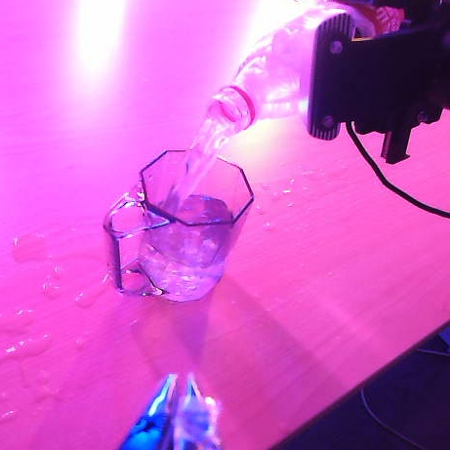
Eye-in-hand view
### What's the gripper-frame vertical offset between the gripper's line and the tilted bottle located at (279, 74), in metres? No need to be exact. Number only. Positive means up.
0.02

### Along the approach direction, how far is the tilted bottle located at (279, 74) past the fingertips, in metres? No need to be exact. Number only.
0.24

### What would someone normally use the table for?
It is used for putting things on, such as while working or eating.

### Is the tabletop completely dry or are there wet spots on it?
There are wet spots and droplets scattered on the tabletop.

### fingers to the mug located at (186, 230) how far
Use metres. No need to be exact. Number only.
0.21

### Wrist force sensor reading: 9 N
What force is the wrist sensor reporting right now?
The wrist force sensor is reporting 9 N.

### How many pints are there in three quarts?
Six pints

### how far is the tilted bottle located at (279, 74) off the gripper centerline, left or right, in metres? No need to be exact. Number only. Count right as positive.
0.04

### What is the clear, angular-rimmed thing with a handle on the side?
A glass mug

